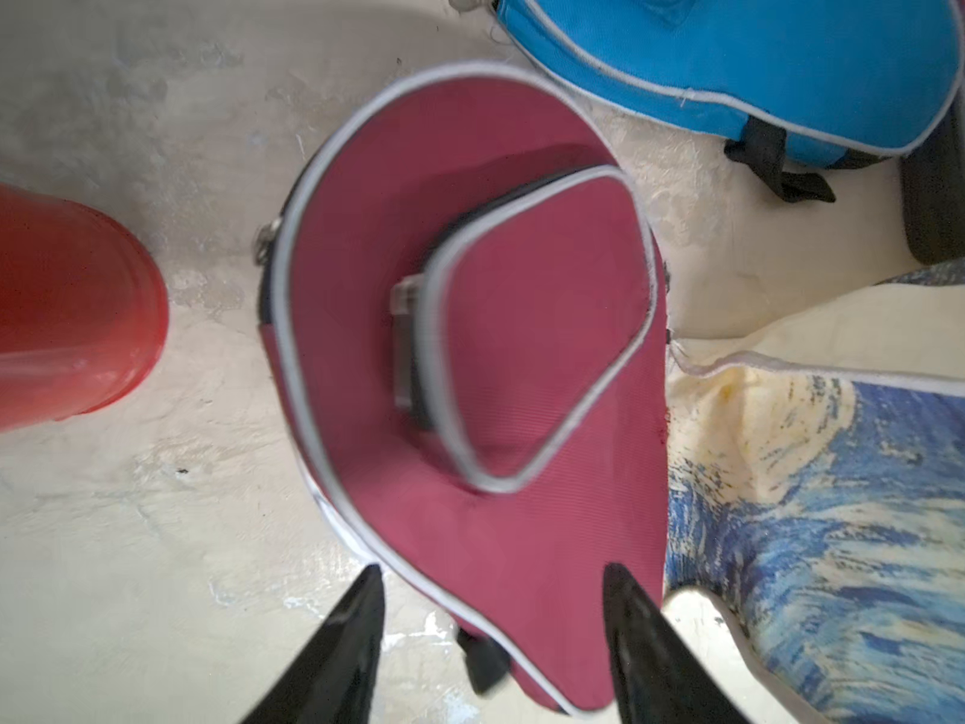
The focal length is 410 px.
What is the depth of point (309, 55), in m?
0.191
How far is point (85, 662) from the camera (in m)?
0.199
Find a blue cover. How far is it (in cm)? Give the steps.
Pixel: (843, 71)
Edges: (568, 83), (956, 83)
Size in pixels = 956 - 568 = 388 px
Real size ≈ 21.8 cm
Distance from the camera = focal length * real size / size in pixels = 410 * 21.8 / 388 = 23.0 cm
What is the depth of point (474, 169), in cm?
12.8
